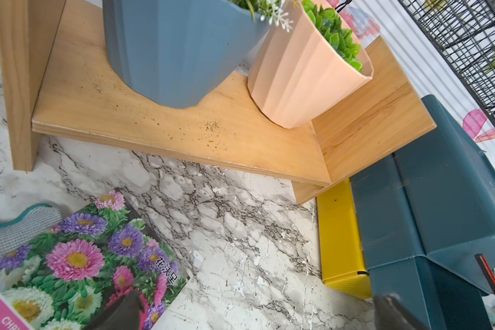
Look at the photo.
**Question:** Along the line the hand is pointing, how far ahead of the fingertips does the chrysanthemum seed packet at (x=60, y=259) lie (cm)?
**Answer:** 7.5 cm.

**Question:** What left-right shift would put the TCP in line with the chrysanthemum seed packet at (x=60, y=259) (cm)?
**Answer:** Left 14.7 cm.

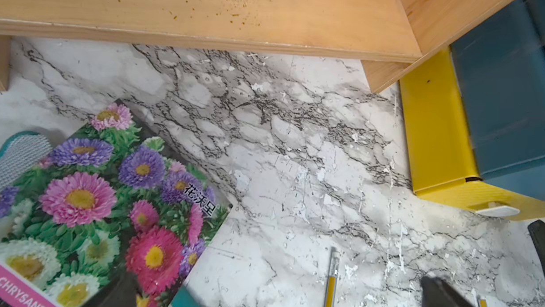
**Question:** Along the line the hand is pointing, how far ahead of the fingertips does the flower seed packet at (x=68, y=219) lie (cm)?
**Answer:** 6.8 cm.

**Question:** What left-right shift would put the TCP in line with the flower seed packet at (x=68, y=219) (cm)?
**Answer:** Left 12.0 cm.

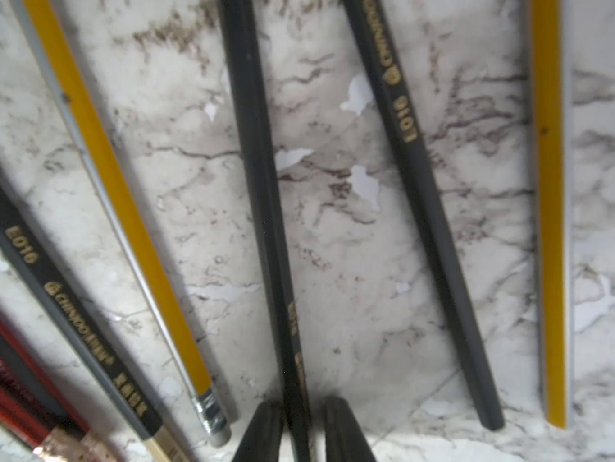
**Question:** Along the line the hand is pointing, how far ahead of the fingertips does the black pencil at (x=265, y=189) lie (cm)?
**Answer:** 0.7 cm.

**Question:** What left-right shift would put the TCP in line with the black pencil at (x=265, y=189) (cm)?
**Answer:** Left 0.7 cm.

